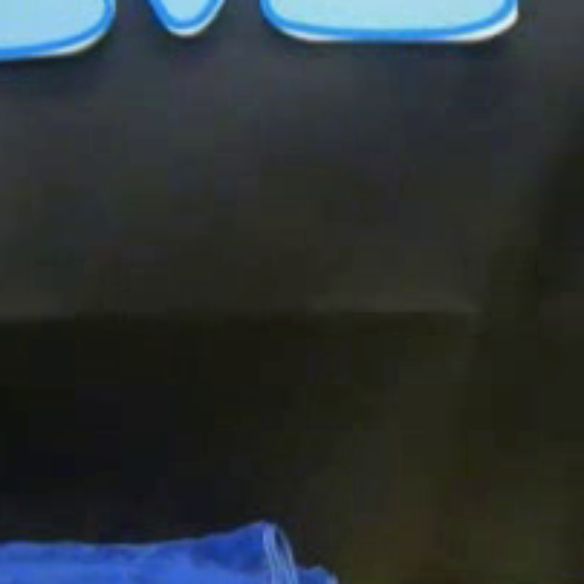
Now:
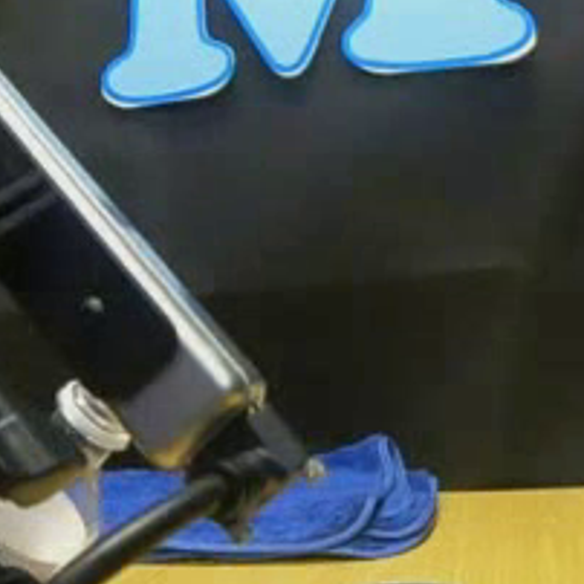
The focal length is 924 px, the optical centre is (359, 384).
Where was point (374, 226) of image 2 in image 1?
[276, 244]
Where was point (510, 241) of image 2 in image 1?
[455, 275]
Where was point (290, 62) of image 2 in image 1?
[188, 16]
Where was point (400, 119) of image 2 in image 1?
[326, 104]
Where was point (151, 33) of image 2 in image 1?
out of view
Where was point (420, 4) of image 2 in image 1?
out of view
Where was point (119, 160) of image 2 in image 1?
out of view
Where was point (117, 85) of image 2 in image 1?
out of view
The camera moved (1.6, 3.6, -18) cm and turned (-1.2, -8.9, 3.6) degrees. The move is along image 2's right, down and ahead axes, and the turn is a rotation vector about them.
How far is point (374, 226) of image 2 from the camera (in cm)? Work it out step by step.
Same point in image 1: (276, 244)
Lens distortion: too large to triangulate
Estimated depth ≈ 70.2 cm
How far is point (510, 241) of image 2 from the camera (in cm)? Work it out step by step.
Same point in image 1: (455, 275)
Lens distortion: too large to triangulate
Estimated depth ≈ 69.6 cm
